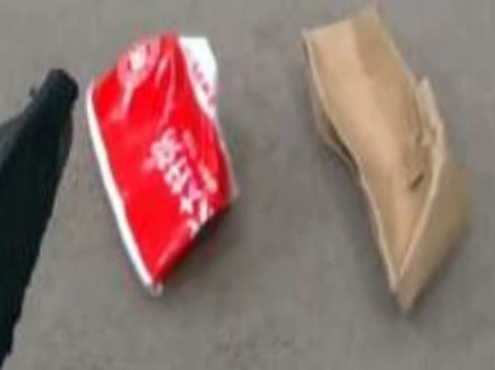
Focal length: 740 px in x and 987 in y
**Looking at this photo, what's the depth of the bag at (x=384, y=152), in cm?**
~52.2 centimeters.

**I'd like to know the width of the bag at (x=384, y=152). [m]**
~0.072 meters.

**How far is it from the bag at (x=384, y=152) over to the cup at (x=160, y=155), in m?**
~0.155 meters.

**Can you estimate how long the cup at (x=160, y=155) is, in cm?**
~15.3 centimeters.

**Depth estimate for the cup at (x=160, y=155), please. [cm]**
~50.4 centimeters.

